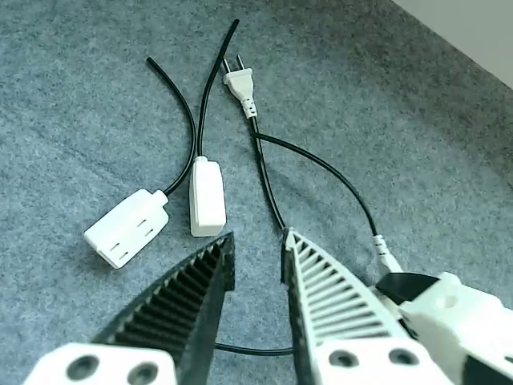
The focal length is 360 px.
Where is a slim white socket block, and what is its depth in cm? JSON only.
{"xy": [206, 196], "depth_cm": 24.6}
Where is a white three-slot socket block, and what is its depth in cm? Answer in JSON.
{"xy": [123, 232], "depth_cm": 23.1}
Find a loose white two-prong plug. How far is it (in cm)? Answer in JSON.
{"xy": [238, 79], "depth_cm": 29.0}
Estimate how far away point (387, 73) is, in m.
0.344
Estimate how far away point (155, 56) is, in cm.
28.7
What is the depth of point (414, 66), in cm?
35.5
